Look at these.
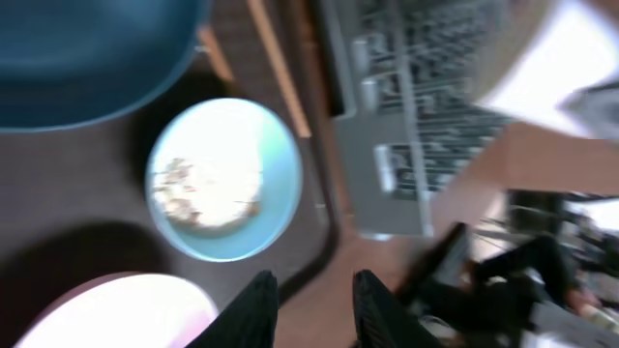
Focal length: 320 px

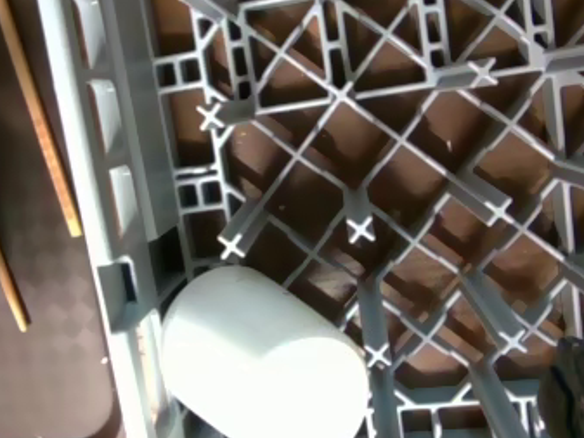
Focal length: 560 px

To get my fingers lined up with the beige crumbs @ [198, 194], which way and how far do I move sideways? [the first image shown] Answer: The lateral shift required before the jaws line up with the beige crumbs @ [198, 194] is 8.7 centimeters left.
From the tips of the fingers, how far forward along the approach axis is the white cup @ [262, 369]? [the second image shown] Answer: For the fingertips to be even with the white cup @ [262, 369], the arm must advance 9.4 centimeters.
